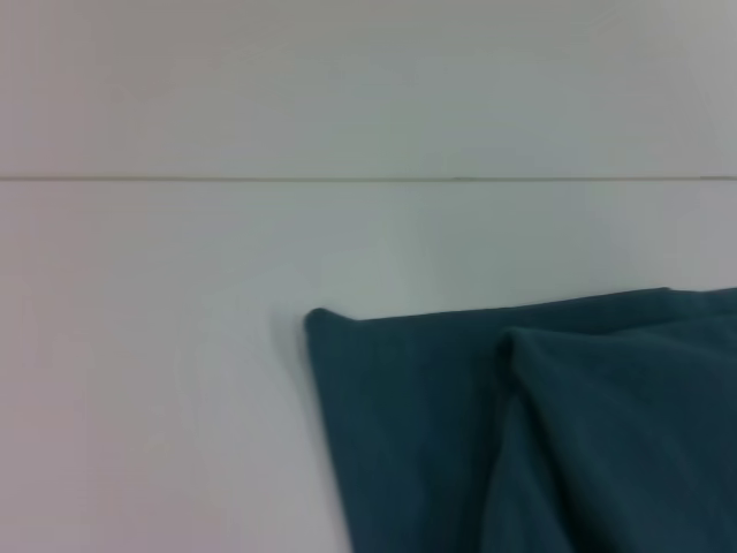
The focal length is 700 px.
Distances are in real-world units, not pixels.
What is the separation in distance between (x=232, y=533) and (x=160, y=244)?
0.401ft

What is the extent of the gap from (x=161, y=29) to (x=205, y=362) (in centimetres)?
21.1

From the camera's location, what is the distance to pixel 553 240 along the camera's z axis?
1.091ft

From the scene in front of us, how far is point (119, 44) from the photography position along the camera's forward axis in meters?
0.364

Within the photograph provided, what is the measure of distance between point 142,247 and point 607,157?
0.248 metres

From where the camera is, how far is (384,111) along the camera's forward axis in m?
0.372

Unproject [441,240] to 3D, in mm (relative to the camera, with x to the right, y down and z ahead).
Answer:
(37, -19, 318)

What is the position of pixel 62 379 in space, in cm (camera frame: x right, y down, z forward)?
(-10.2, 3.3, 24.1)

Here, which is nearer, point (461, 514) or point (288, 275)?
point (461, 514)

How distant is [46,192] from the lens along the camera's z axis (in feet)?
0.959

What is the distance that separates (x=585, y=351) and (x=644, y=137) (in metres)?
0.198

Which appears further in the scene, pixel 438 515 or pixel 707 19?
pixel 707 19

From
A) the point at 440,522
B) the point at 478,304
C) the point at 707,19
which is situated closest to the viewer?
the point at 440,522

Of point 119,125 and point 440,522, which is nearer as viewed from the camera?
point 440,522

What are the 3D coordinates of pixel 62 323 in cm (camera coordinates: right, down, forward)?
(-10.7, 1.5, 25.5)

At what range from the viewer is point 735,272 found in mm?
342

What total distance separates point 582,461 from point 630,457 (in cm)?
1.9

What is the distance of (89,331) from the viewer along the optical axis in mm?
255

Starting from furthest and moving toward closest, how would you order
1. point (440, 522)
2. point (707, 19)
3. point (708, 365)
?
point (707, 19)
point (708, 365)
point (440, 522)

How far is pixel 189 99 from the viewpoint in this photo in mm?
347

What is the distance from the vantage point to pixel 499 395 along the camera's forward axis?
0.836 feet

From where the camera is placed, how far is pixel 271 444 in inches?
9.46

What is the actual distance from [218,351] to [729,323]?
20.8 centimetres
